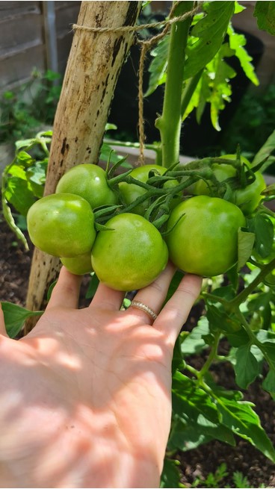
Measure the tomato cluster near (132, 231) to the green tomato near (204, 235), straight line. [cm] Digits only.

4.7

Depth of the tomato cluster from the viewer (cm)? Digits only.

42.3

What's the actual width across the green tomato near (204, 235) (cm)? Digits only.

5.2

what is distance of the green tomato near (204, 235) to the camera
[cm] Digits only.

43.1

